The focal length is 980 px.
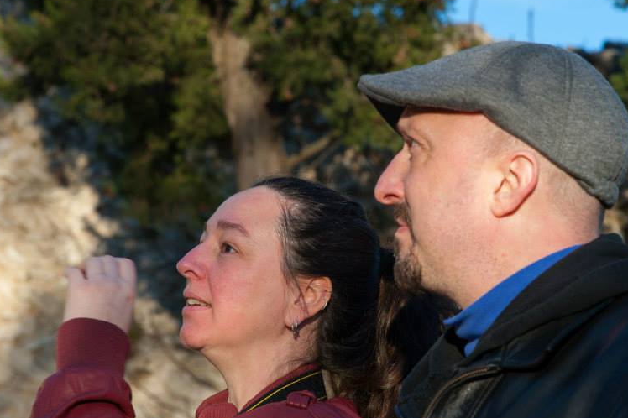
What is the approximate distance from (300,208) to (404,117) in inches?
29.4

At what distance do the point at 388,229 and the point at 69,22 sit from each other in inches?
96.6

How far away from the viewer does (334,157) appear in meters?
8.88

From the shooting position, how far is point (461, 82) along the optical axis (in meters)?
1.63

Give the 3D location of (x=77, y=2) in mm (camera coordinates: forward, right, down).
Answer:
(6321, -1508, -1320)

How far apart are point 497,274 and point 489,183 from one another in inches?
5.9

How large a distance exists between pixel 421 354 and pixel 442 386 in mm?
1031

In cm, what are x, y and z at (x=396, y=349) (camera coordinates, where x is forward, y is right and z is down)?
(253, 21, 36)

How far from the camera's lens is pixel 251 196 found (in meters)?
2.51

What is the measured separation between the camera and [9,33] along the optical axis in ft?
21.1

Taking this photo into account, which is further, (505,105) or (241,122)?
(241,122)

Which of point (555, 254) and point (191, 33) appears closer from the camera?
point (555, 254)

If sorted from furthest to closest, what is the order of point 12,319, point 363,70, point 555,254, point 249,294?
point 12,319
point 363,70
point 249,294
point 555,254

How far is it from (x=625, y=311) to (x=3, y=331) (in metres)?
6.74

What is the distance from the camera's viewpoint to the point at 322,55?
237 inches

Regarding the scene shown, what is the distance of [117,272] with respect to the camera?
2.28 m

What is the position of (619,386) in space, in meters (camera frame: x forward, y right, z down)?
(1.27, 0.40, 0.23)

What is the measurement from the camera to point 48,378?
2.06 m

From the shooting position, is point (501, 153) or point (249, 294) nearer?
point (501, 153)

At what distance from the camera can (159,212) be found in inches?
268

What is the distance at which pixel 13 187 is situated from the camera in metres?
8.88

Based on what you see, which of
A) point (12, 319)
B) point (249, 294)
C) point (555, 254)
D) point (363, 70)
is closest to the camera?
point (555, 254)

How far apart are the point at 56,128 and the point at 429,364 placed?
8.39 metres
